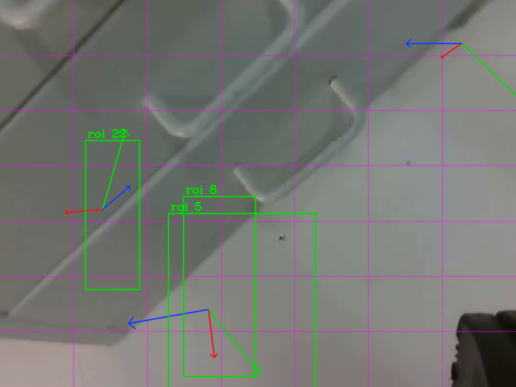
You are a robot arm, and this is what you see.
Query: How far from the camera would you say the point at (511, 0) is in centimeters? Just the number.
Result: 32.2
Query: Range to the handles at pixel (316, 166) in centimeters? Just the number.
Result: 32.1
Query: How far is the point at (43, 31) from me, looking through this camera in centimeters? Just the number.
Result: 18.6
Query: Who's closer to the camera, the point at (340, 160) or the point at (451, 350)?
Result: point at (451, 350)
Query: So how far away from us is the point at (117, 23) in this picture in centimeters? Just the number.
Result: 20.0
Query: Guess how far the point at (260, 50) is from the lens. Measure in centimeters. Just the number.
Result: 24.8
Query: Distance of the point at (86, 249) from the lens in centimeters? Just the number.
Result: 28.0
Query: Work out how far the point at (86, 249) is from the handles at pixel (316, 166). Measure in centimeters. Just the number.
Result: 12.7
